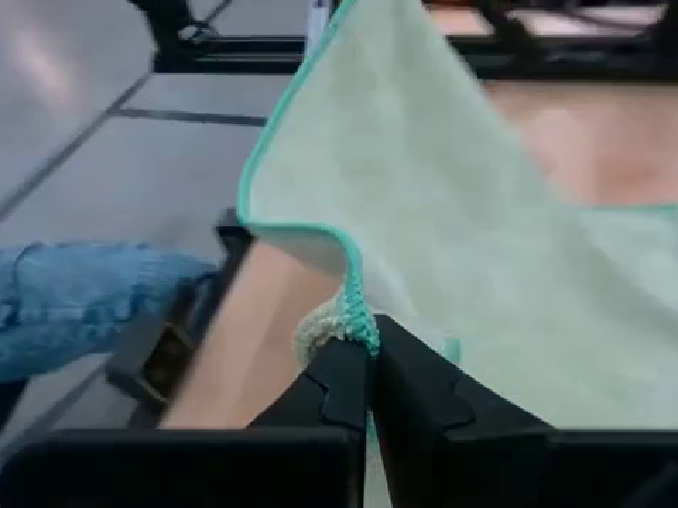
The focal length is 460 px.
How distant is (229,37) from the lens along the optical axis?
0.636 meters

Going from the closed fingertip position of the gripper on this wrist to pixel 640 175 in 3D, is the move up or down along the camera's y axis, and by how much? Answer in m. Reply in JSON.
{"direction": "up", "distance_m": 0.087}

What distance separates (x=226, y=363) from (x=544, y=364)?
0.214 m

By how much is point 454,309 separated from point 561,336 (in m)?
0.072

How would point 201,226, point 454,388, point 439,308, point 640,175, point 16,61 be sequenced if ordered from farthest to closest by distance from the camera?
1. point 16,61
2. point 201,226
3. point 640,175
4. point 439,308
5. point 454,388

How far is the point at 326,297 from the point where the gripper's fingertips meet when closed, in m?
0.248

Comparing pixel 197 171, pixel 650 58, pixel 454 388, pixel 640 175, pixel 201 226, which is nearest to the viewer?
pixel 454 388

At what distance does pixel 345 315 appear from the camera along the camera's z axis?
0.323 ft

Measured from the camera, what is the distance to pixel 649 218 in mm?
370

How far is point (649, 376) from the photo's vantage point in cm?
28.8

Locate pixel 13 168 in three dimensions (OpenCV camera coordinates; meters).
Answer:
(-1.461, -0.383, 1.983)

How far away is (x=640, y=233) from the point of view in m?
0.357

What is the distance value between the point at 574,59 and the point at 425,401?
541 mm

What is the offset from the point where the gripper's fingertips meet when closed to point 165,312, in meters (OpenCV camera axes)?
(-0.126, 0.022, 0.204)

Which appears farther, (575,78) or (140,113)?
(140,113)

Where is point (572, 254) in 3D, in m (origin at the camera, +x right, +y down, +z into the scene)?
(0.171, 0.001, 0.342)

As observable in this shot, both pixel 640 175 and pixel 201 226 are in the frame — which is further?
pixel 201 226

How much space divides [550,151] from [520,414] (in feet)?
1.405

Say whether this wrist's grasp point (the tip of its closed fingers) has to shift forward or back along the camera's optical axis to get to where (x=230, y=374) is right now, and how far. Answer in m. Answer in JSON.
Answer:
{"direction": "forward", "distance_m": 0.211}

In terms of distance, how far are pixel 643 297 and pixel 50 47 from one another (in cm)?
353.5

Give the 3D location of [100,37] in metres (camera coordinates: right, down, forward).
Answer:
(-1.523, -1.386, 2.855)

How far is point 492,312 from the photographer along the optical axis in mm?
315

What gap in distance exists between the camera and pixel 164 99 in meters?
2.242

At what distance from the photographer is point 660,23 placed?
461 mm

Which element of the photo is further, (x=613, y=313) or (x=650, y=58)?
(x=650, y=58)

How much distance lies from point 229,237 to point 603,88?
1.380 ft

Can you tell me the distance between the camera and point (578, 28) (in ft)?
1.812
